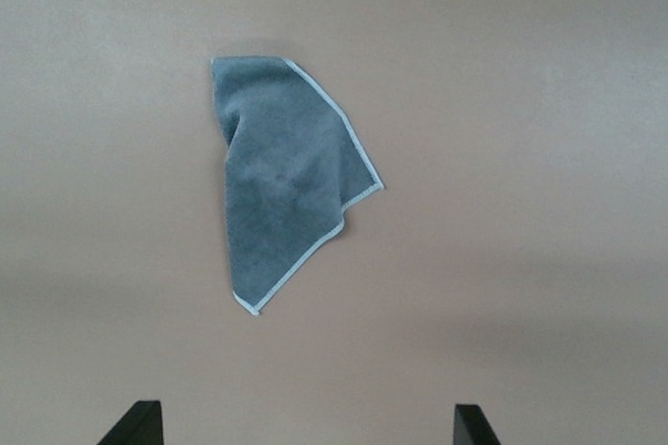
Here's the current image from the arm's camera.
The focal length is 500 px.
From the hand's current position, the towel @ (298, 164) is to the left.
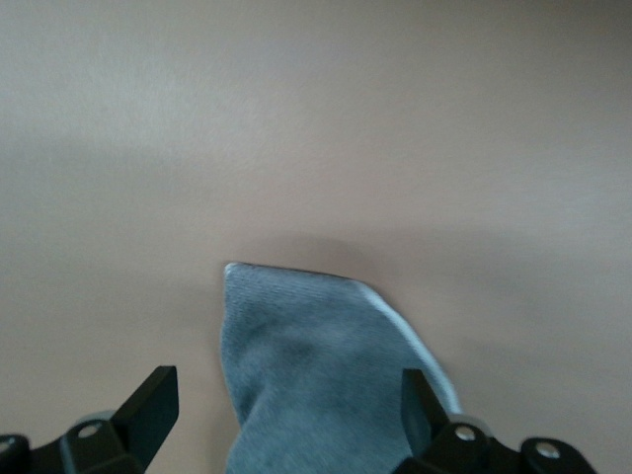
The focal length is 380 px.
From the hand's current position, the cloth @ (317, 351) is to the right.
